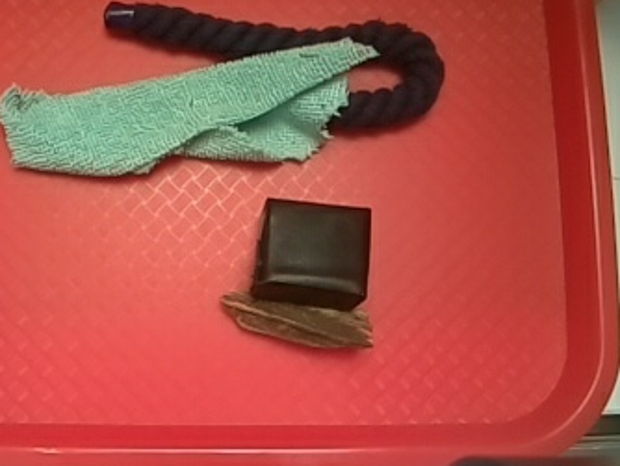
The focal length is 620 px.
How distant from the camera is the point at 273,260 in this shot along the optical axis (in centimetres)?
28.2

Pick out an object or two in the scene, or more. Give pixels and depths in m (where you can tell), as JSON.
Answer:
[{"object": "teal cloth", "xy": [182, 121], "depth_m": 0.310}, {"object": "dark blue rope", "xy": [394, 52]}, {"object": "black block", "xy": [314, 253], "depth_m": 0.286}]

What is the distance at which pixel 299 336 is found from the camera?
30.5cm

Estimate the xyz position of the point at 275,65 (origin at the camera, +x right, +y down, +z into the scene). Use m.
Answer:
(-0.017, -0.084, 0.320)

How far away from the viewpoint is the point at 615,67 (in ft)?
1.260

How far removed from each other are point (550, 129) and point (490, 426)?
0.162m

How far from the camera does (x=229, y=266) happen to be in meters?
0.312

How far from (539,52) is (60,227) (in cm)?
27.6

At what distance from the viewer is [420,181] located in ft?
1.119

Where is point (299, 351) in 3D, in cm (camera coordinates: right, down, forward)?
(-0.4, 5.9, 31.0)

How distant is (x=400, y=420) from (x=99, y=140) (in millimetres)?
207

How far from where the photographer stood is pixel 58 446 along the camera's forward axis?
0.263m

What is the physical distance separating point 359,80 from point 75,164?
0.154 metres

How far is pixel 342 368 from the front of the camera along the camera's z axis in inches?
12.36

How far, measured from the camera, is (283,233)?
28.5 cm
